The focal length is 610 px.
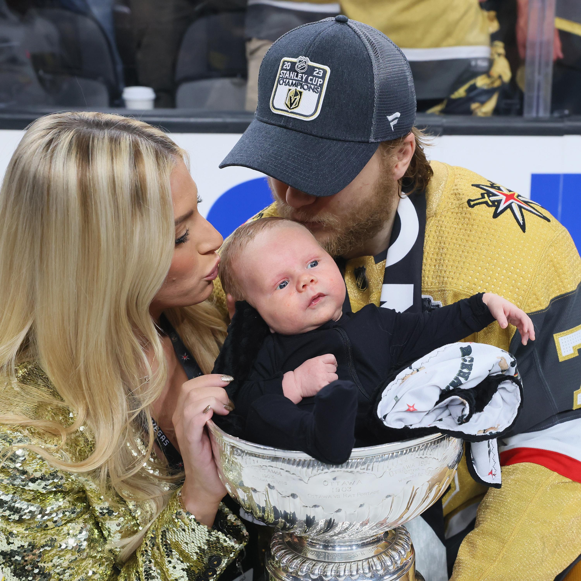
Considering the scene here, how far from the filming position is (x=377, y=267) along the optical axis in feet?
5.02

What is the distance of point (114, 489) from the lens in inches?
48.6

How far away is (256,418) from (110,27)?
2150 millimetres

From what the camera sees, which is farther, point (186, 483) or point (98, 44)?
point (98, 44)

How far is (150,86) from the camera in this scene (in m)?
2.64

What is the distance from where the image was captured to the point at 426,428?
93 cm

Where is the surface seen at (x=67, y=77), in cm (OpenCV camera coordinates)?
(-95, -90, 259)

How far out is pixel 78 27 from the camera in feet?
8.33

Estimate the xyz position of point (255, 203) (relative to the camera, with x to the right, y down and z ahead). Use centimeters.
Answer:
(-15, -39, 270)

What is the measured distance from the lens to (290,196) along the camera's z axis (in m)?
1.50

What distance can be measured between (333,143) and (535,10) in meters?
1.64

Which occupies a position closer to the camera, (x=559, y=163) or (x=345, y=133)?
(x=345, y=133)

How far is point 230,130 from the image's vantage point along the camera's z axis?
8.68 feet

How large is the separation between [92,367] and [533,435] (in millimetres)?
939

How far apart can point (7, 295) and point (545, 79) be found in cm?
231

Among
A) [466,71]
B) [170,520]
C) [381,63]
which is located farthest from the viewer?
[466,71]

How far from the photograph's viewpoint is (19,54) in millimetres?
2568

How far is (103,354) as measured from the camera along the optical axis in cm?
127

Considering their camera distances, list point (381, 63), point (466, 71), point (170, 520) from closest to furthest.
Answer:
point (170, 520) → point (381, 63) → point (466, 71)

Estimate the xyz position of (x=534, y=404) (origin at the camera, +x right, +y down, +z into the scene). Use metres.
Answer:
(0.52, 0.24, 1.30)

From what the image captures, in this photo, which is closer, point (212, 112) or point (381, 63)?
point (381, 63)

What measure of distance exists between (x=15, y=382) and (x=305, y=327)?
1.96ft

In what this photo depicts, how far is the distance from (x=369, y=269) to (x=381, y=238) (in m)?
0.09
